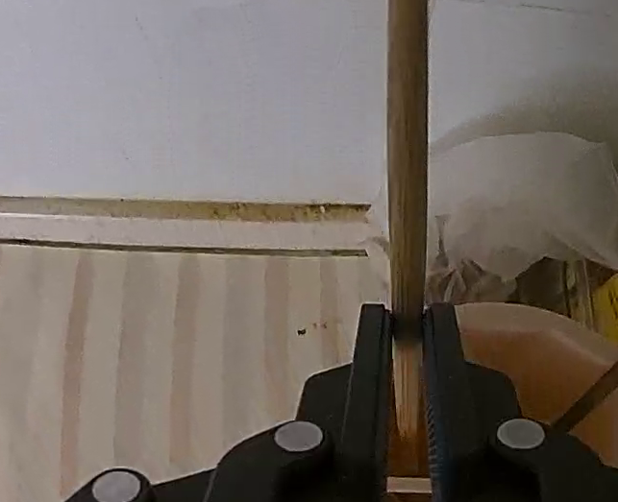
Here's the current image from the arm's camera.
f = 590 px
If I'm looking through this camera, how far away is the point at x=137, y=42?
About 25 centimeters.
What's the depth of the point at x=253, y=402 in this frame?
About 38 centimeters.
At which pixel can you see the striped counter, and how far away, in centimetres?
x=61, y=341, 39 centimeters
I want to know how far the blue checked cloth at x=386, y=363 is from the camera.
Not in frame.
